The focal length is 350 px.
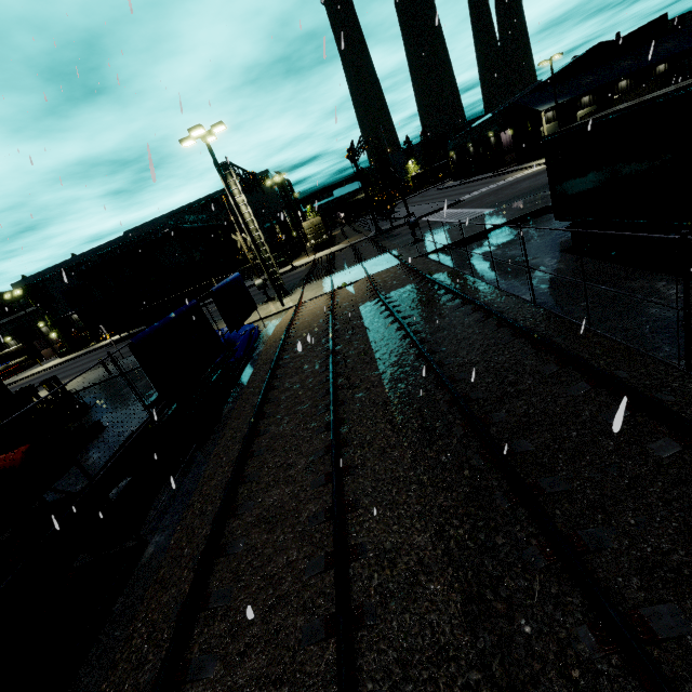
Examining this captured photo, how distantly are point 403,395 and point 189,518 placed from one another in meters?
4.79

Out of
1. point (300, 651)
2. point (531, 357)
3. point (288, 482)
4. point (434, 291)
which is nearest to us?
point (300, 651)

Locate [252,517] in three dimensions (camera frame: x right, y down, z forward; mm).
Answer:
(-1549, 2838, 5730)

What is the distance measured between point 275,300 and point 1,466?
66.1ft

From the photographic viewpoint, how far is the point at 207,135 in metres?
18.2

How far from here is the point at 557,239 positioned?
1445 cm

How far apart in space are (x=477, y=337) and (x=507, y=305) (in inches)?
74.2

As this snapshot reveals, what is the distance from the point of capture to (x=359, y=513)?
16.3ft

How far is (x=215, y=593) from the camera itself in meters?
4.64

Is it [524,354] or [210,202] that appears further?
[210,202]

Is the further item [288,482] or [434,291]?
[434,291]

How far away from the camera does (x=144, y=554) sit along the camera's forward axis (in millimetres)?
6156

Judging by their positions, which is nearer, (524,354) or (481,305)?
(524,354)

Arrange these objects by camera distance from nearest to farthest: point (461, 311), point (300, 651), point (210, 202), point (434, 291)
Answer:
point (300, 651) < point (461, 311) < point (434, 291) < point (210, 202)

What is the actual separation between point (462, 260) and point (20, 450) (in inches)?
623

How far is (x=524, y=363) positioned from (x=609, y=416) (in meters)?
1.99

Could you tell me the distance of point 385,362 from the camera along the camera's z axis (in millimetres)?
9242

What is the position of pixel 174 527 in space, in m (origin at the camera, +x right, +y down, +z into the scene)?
(-3.23, 3.41, 6.51)

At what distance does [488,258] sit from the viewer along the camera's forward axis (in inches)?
606

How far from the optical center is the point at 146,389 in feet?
53.3

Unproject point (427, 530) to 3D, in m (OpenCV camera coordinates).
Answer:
(1.05, 2.38, 4.47)

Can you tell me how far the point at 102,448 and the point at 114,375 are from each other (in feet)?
39.4

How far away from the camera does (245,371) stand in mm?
13188
